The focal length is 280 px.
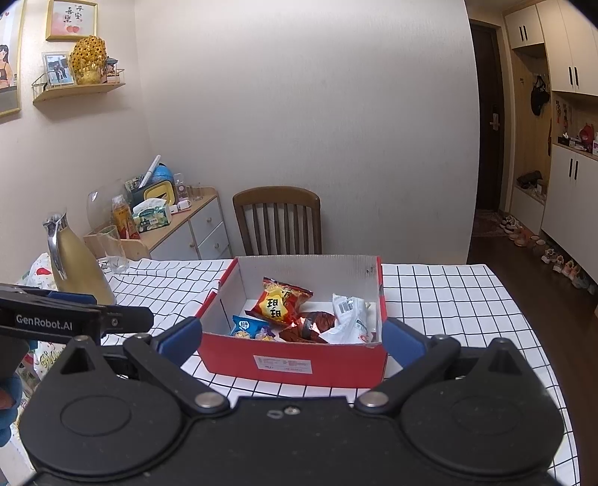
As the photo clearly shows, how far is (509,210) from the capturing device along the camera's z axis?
2.328 m

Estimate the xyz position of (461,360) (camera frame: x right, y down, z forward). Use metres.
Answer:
(0.056, 0.035, 0.075)

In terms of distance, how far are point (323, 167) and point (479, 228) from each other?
198.9 centimetres

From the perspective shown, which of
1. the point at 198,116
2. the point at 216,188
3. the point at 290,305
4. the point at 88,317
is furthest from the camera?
the point at 216,188

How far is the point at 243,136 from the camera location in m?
1.187

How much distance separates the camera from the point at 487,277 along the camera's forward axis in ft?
1.750

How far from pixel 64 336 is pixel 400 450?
0.565 ft

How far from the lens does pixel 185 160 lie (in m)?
1.284

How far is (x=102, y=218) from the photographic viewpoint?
862mm

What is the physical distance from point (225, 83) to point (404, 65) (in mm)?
793

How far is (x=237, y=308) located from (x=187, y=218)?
681 millimetres

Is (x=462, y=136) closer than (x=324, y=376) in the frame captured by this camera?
No

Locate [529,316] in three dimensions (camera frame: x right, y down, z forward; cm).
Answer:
(148.3, 38.8, 124.5)

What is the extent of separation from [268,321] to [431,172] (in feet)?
3.408

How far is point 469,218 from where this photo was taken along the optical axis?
117.3 centimetres

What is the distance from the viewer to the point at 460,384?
56mm

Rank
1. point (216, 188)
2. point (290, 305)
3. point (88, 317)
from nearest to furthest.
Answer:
1. point (88, 317)
2. point (290, 305)
3. point (216, 188)

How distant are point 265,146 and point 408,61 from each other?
2.480ft

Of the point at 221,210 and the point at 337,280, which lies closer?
the point at 337,280

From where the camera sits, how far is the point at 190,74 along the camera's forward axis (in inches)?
41.53

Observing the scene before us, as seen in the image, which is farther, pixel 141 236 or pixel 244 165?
pixel 244 165

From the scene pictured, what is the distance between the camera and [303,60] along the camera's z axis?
3.181ft

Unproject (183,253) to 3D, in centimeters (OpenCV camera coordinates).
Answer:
(-43.3, -0.4, 104.4)
